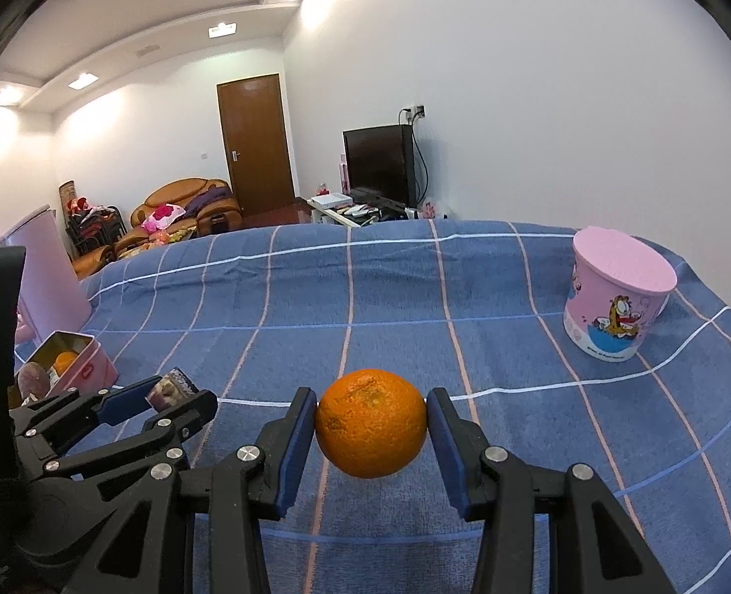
Depth estimate for point column 227, row 102, please. Answer: 3.15 metres.
Depth estimate for point column 297, row 472, please. Answer: 0.08 metres.
Depth estimate for point column 300, row 426, please. Answer: 0.09 metres.
Depth estimate for point column 442, row 108, please. Answer: 1.20 metres.
Depth estimate for point column 404, row 97, please. Answer: 1.43 metres.
Depth estimate for point column 241, row 304, please. Answer: 0.30 metres.
Need depth of point column 158, row 187 from the camera. Answer: 3.15 metres.
If you measured straight from point column 158, row 187 to point column 297, row 472 with a ruler, what would you get? Answer: 4.39 metres.
